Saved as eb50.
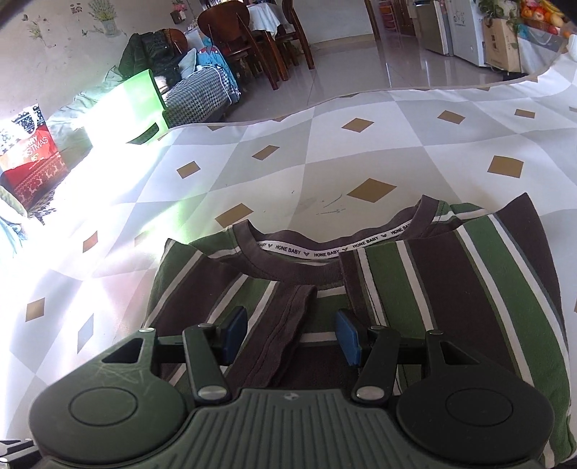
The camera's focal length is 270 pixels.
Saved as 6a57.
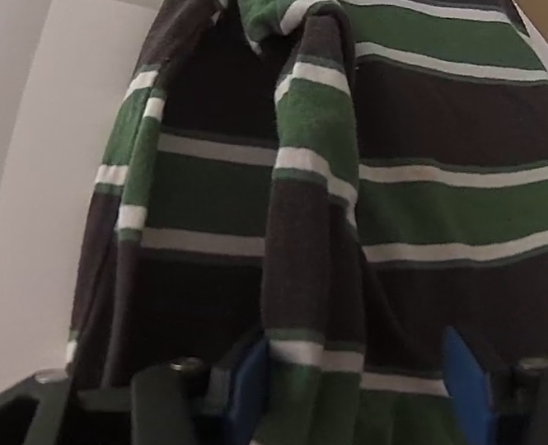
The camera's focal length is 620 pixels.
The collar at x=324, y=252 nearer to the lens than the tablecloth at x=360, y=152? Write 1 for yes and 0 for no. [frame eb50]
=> 1
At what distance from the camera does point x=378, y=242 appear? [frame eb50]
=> Close to 193 millimeters.
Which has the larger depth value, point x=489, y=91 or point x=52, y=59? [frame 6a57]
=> Point x=489, y=91 is the farther one.
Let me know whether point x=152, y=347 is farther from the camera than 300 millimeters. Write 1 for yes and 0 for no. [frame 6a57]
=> 0
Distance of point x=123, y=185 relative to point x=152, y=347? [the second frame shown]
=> Close to 44 millimeters.
